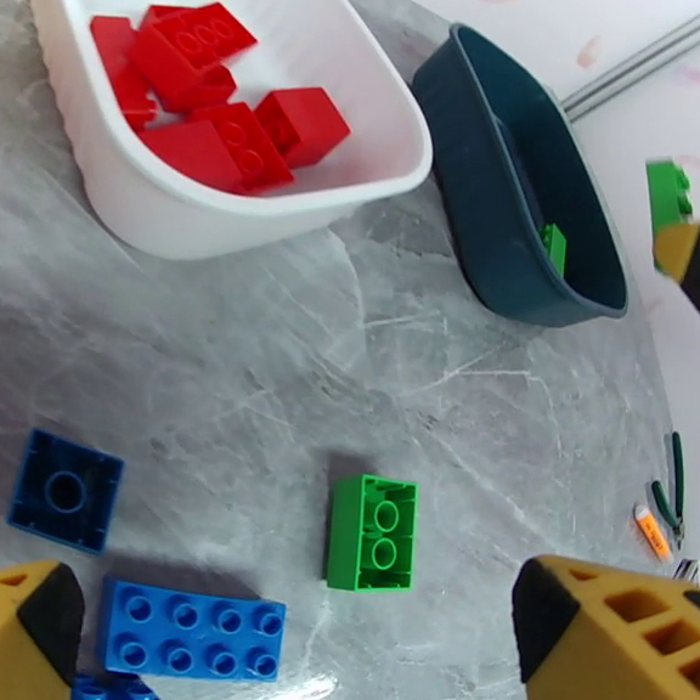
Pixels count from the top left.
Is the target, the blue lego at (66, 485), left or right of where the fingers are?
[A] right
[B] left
B
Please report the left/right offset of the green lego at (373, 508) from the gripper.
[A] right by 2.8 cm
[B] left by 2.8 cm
A
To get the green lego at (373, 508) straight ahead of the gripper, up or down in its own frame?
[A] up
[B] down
B
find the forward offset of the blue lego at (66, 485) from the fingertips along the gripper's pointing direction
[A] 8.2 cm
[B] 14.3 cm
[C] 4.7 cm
C
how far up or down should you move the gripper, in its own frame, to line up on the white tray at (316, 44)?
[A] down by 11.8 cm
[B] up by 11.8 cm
B
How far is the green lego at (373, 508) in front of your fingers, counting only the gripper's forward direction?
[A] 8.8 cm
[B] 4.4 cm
A
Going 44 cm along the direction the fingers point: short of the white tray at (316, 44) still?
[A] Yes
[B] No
B
